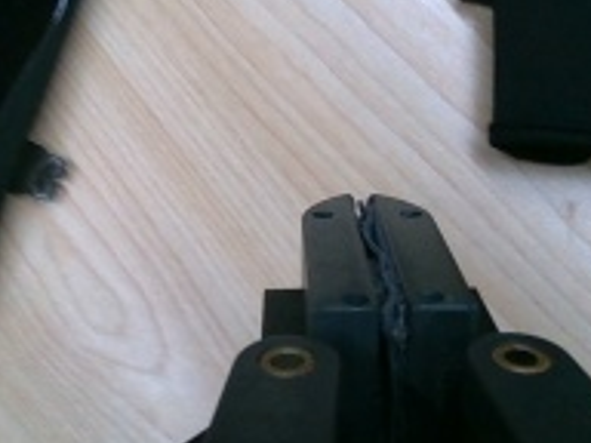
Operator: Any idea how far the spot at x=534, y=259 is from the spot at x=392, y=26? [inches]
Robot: Roughly 2.7 in in a straight line.
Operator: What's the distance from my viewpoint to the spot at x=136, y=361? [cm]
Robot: About 16.7 cm from the camera.
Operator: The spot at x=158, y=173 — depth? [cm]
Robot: I'd estimate 17.1 cm.
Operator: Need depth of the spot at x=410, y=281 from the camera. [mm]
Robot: It's 80 mm away.
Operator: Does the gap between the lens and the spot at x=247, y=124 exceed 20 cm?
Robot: No.
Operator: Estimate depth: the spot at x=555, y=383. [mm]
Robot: The spot at x=555, y=383 sits about 66 mm away.
